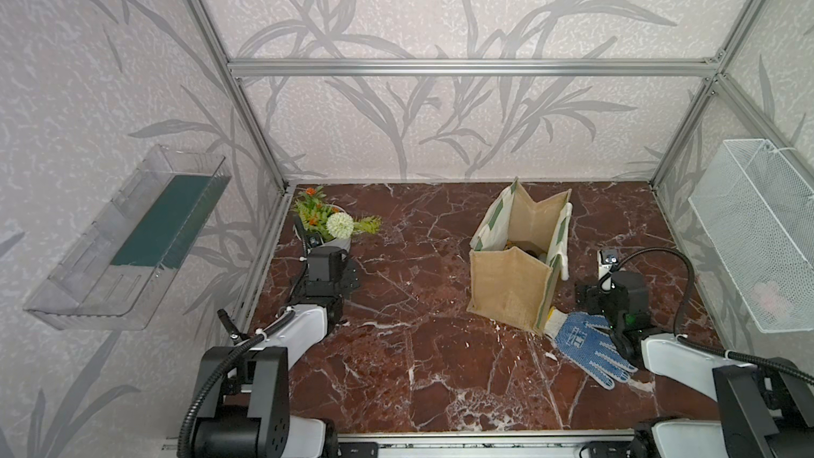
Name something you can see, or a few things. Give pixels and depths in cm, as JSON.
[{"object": "silver black bottle", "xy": [235, 335], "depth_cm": 74.5}, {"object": "white wire mesh basket", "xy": [772, 260], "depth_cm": 80.7}]
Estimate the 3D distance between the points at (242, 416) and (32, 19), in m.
0.60
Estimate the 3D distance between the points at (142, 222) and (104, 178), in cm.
9.6
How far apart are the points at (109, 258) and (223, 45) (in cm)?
53.8
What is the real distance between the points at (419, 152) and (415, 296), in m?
0.45
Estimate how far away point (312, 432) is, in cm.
62.2
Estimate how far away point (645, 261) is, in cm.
105.1
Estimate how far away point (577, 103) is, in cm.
106.5
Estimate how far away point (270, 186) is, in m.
1.23
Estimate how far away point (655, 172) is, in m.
1.24
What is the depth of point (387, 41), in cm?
92.9
